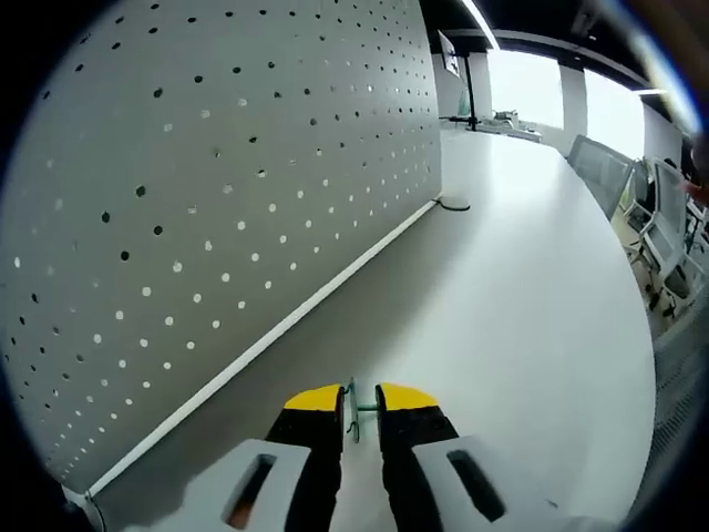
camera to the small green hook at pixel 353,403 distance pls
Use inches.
The small green hook at pixel 353,403 lies at roughly 5.4in from the camera.
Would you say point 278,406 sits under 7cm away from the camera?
No
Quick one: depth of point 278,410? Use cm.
The camera is separated from point 278,410 by 13.9cm.
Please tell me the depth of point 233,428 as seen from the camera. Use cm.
Point 233,428 lies at roughly 12.6cm from the camera.
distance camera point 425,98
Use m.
In camera coordinates, point 425,98 has a depth of 0.243m.
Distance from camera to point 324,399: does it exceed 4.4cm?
Yes
